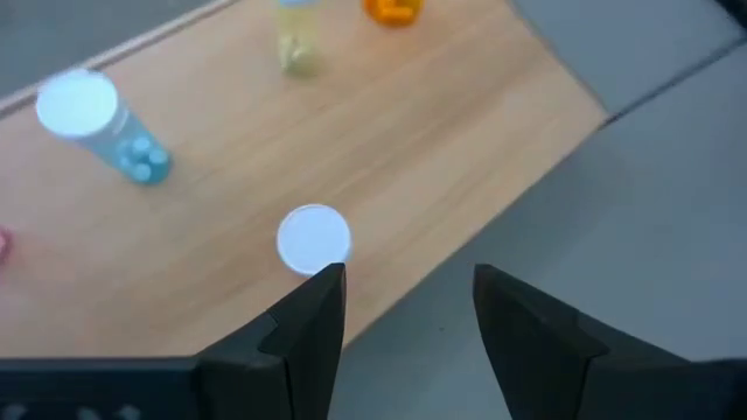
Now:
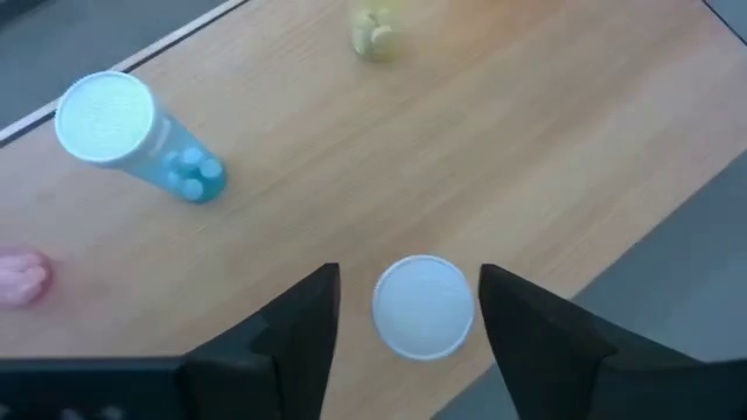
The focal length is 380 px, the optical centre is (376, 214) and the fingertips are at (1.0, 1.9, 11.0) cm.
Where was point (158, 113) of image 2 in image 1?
[120, 104]
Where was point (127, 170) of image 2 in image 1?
[90, 149]
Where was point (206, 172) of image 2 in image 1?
[153, 158]
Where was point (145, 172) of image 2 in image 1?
[104, 153]
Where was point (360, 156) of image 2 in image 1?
[284, 149]
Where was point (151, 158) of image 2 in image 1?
[112, 139]
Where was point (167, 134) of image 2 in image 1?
[125, 123]
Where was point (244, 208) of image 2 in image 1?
[186, 190]
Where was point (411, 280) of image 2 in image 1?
[306, 223]
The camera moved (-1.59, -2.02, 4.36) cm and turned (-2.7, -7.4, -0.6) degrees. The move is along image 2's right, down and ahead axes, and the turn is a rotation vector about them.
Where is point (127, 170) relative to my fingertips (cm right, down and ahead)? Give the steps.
In image 1: (90, 149)
Lens distortion: small
Corrected for the turn = (90, 149) rotated by (2.7, 7.4, 0.6) degrees = (159, 134)
Disparity in y = 134 − 170 = -36 px
Pixels from centre = 134 − 214 = -80 px
Depth = (focal length × move down − pixels from centre × move ahead) ÷ disparity = (380 × (-2.02) − (-80) × 4.36) ÷ (-36) = (-767.6 − (-348.8)) ÷ (-36) = -418.8 ÷ (-36) = 11.6 cm
Right of the camera = (x − centre x) × depth ÷ focal length = (127 − 376) × 11.6 ÷ 380 = -7.6 cm
Down from the camera = (y − centre y) × depth ÷ focal length = (170 − 214) × 11.6 ÷ 380 = -1.3 cm
Offset = (right, down, depth) − fingertips = (-7.6, -1.3, 11.6) − (1.0, 1.9, 11.0) = (-8.6, -3.2, 0.6) cm
Would the fingertips close on that exact spot? no
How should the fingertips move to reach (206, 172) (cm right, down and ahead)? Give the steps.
In image 1: (153, 158)
Lens distortion: small
Corrected for the turn = (153, 158) rotated by (2.7, 7.4, 0.6) degrees = (214, 142)
Disparity in y = 142 − 172 = -30 px
Pixels from centre = 142 − 214 = -72 px
Depth = (focal length × move down − pixels from centre × move ahead) ÷ disparity = (380 × (-2.02) − (-72) × 4.36) ÷ (-30) = (-767.6 − (-313.92)) ÷ (-30) = -453.68 ÷ (-30) = 15.1 cm
Right of the camera = (x − centre x) × depth ÷ focal length = (206 − 376) × 15.1 ÷ 380 = -6.8 cm
Down from the camera = (y − centre y) × depth ÷ focal length = (172 − 214) × 15.1 ÷ 380 = -1.7 cm
Offset = (right, down, depth) − fingertips = (-6.8, -1.7, 15.1) − (1.0, 1.9, 11.0) = (-7.8, -3.6, 4.1) cm
Would the fingertips close on that exact spot? no
